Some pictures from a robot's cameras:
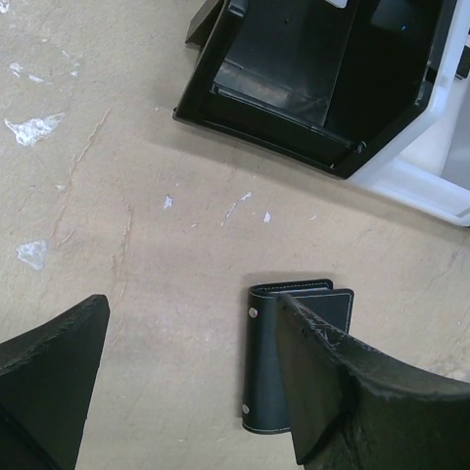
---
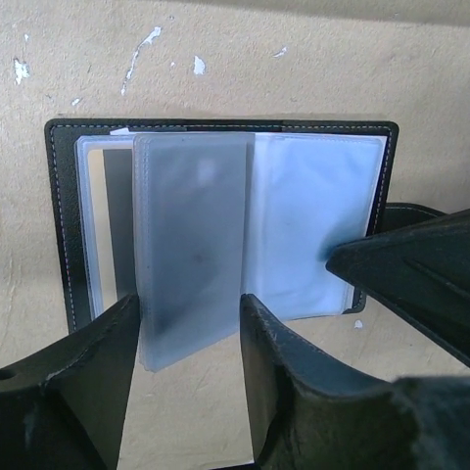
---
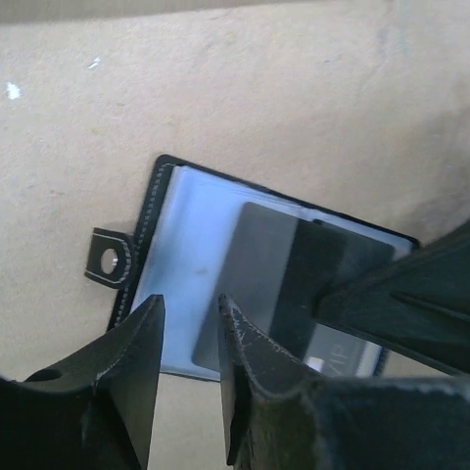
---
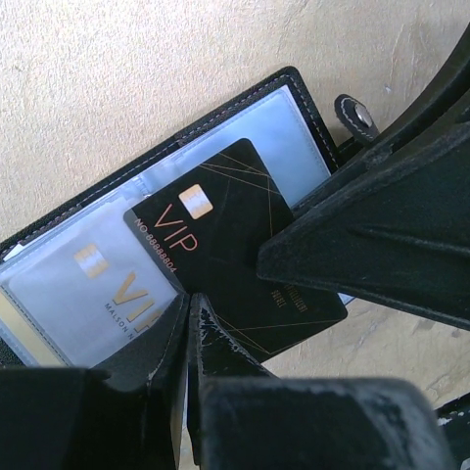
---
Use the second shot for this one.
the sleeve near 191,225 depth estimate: 15.0 centimeters
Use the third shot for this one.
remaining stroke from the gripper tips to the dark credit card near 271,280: 3.3 centimeters
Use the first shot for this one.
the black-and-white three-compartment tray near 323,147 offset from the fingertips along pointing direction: 11.1 centimeters
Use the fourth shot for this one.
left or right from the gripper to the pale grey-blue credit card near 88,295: left
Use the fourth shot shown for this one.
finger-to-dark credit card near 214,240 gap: 2.6 centimeters
